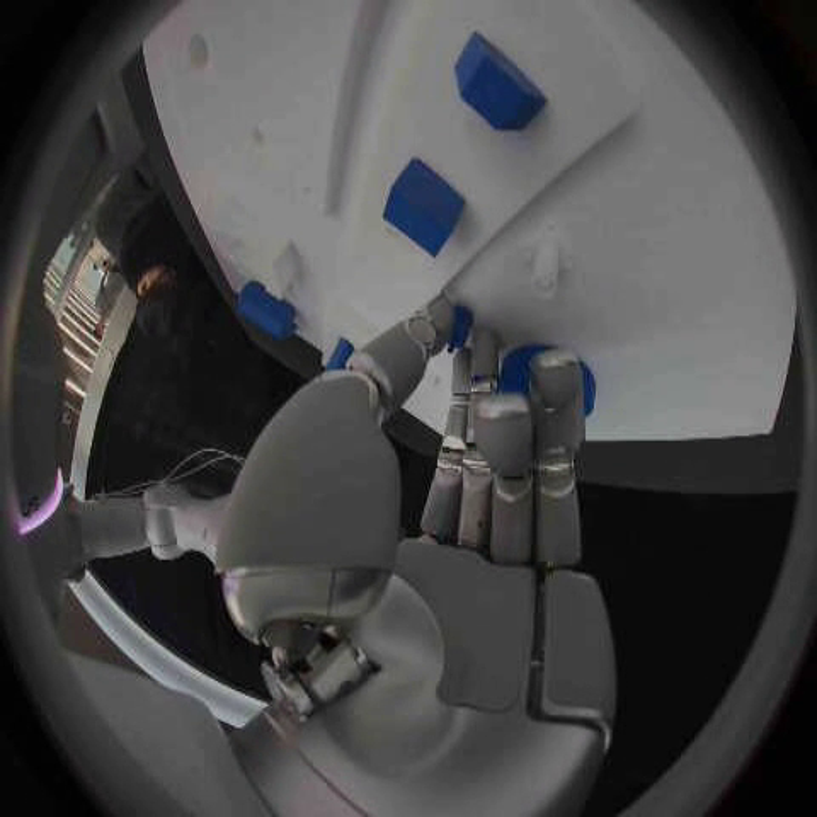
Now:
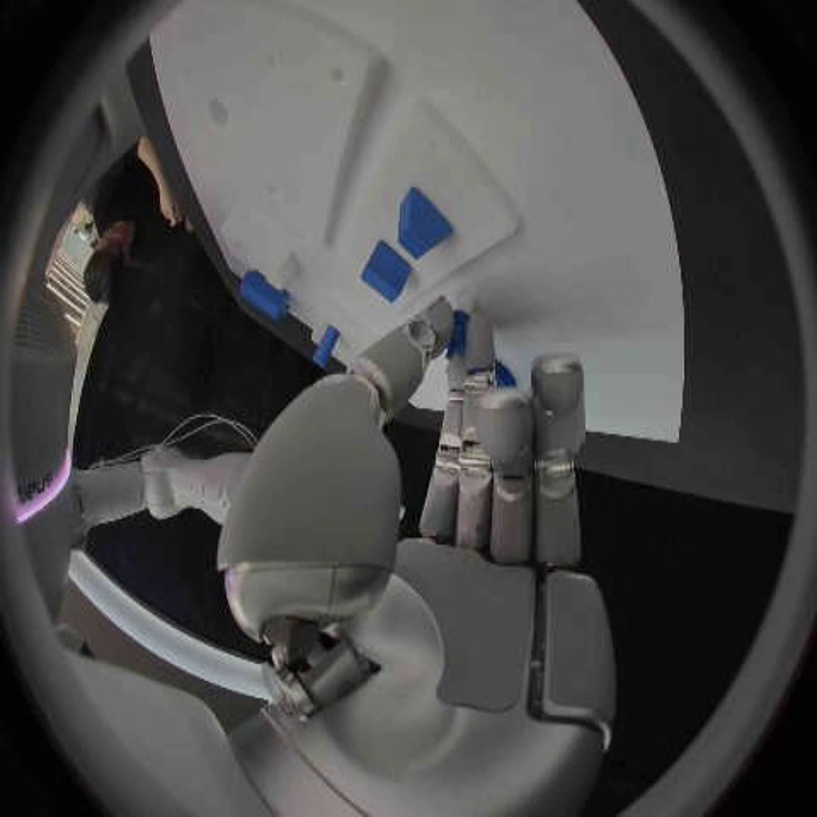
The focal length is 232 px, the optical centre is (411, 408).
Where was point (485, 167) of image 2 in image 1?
[577, 28]
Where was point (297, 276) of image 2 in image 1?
[299, 278]
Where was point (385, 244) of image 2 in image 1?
[420, 162]
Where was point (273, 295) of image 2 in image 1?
[275, 309]
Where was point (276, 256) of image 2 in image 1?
[274, 251]
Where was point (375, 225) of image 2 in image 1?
[405, 137]
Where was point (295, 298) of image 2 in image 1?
[301, 313]
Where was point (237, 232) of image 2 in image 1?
[229, 226]
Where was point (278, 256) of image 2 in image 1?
[275, 249]
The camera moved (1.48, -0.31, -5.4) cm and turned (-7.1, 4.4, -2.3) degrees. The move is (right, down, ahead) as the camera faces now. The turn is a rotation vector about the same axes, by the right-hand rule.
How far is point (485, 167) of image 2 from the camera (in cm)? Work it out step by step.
Match in image 1: (577, 28)
Lens distortion: too large to triangulate
Depth by eye: about 6.2 cm
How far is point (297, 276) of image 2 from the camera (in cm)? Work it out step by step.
Match in image 1: (299, 278)
Lens distortion: too large to triangulate
Depth by eye: about 20.2 cm
